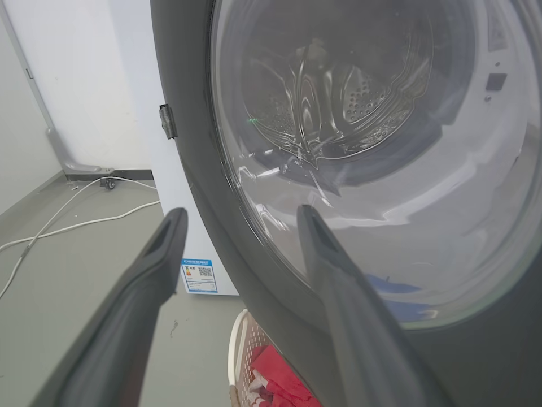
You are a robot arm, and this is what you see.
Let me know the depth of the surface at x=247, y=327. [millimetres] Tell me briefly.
Estimated at 460 millimeters.
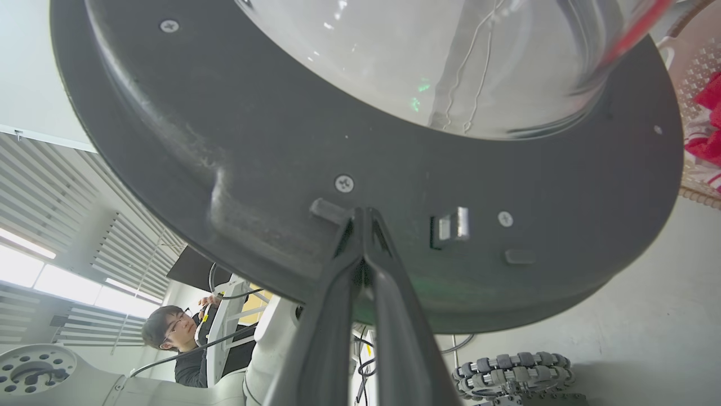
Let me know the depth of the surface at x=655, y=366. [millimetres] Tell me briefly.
Estimated at 377 millimeters.
